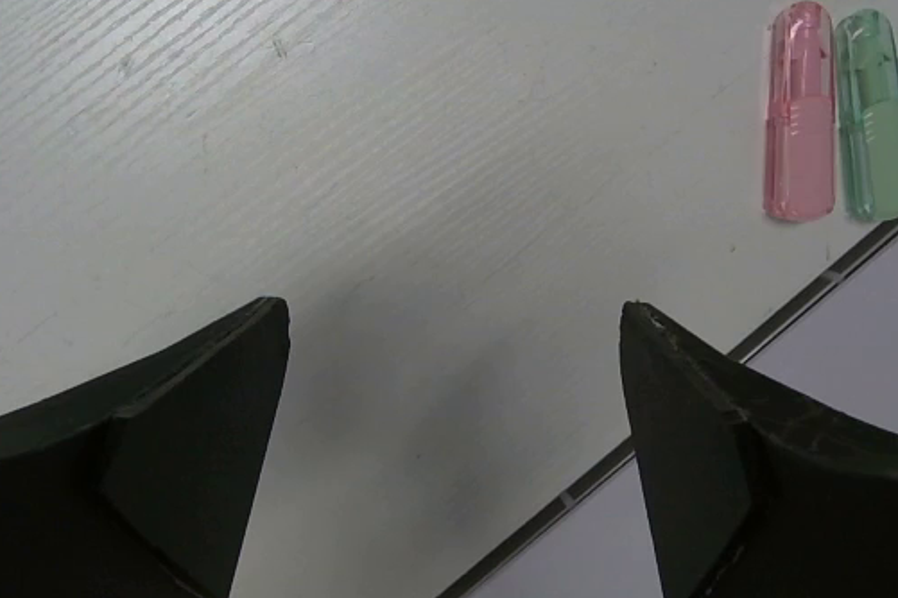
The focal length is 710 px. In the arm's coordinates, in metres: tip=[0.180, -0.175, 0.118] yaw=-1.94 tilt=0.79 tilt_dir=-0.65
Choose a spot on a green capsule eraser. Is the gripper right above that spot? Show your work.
Green capsule eraser: at (873, 115)
Spot straight below the gripper: (384, 247)
Error right in the picture ≈ 0.195 m
Error up in the picture ≈ 0.048 m
Picture right, in the arm's axes = (cos(yaw), sin(yaw)) = (cos(-1.94), sin(-1.94)) = (-0.361, -0.933)
Picture up, in the arm's axes = (-sin(yaw), cos(yaw)) = (0.933, -0.361)
Move = error right × picture right + error up × picture up = 0.195 × (-0.361, -0.933) + 0.048 × (0.933, -0.361) = (-0.026, -0.199) m
Target = tip + move = (0.180, -0.175) + (-0.026, -0.199) = (0.154, -0.374) m
Length of the move = √((-0.026)² + (-0.199)²) = 0.201 m
Lined up (within 0.02 m)? 0.201 ≥ 0.02, so no
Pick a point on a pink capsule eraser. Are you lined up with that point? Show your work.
Pink capsule eraser: at (802, 83)
Spot straight below the gripper: (384, 247)
Error right in the picture ≈ 0.161 m
Error up in the picture ≈ 0.060 m
Picture right, in the arm's axes = (cos(yaw), sin(yaw)) = (cos(-1.94), sin(-1.94)) = (-0.361, -0.933)
Picture up, in the arm's axes = (-sin(yaw), cos(yaw)) = (0.933, -0.361)
Move = error right × picture right + error up × picture up = 0.161 × (-0.361, -0.933) + 0.060 × (0.933, -0.361) = (-0.002, -0.172) m
Target = tip + move = (0.180, -0.175) + (-0.002, -0.172) = (0.178, -0.347) m
Length of the move = √((-0.002)² + (-0.172)²) = 0.172 m
Lined up (within 0.02 m)? 0.172 ≥ 0.02, so no
